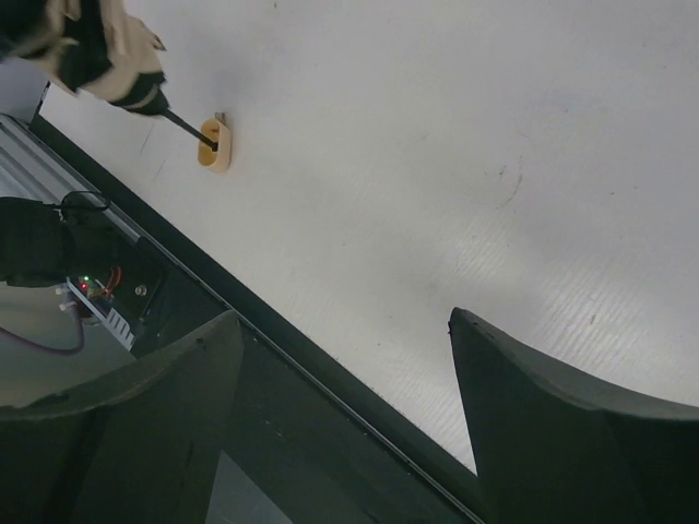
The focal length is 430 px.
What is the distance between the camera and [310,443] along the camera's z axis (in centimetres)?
42.8

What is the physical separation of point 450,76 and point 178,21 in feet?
1.131

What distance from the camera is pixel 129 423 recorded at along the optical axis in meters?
0.073

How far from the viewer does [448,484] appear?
38.1cm

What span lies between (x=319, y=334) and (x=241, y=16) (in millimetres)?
361

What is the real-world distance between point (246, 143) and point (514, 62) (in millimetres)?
279

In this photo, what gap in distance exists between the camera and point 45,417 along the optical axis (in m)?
0.057

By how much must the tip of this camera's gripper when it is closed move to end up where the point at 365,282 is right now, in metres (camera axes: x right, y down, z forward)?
(0.015, -0.004, 0.262)

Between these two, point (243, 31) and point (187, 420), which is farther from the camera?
point (243, 31)

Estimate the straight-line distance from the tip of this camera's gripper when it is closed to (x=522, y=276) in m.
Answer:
0.254

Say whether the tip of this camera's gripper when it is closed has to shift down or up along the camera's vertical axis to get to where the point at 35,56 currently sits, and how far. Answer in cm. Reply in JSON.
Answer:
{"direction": "up", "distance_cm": 13.8}

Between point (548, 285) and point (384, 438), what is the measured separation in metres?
0.204

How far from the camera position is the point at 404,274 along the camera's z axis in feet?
1.302

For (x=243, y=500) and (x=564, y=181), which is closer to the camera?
(x=564, y=181)

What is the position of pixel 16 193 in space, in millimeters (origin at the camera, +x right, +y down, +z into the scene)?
(-487, -108, 616)

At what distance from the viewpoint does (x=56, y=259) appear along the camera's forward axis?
0.428m

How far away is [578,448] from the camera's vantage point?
0.067 metres

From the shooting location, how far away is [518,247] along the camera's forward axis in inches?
14.15

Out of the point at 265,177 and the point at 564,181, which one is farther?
the point at 265,177

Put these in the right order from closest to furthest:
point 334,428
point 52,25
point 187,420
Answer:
point 187,420 < point 52,25 < point 334,428

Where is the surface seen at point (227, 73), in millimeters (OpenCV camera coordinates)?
(-139, -219, 479)

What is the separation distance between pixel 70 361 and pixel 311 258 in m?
0.391

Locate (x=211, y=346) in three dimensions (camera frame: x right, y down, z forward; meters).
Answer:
(-0.037, 0.021, 0.114)

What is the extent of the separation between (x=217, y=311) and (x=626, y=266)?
1.296 ft

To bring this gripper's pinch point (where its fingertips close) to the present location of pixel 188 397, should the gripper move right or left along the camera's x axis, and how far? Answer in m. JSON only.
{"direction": "left", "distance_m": 0.036}

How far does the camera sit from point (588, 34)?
34.1cm

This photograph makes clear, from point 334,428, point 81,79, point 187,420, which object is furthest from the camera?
point 334,428
